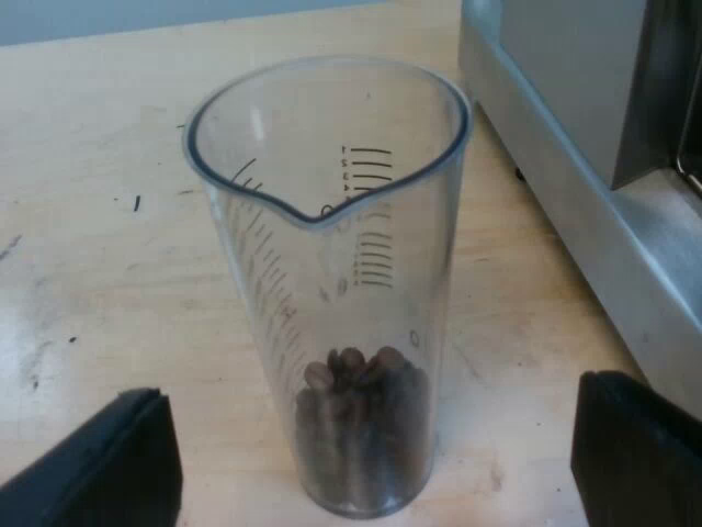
Q: Which one's nearer, the espresso machine at <581, 99> or the pale wooden table at <89, 220>?
Options: the pale wooden table | the espresso machine
A: the espresso machine
Q: Compute the depth of the beans at <360, 428> in camera coordinates.
Options: 8 cm | 32 cm | 66 cm | 16 cm
A: 16 cm
Q: What's the distance to point <513, 483> from the camera position?
Options: 9 cm | 19 cm | 40 cm | 85 cm
A: 19 cm
Q: Point <589, 159> — depth?
Options: 22 cm | 11 cm
A: 22 cm
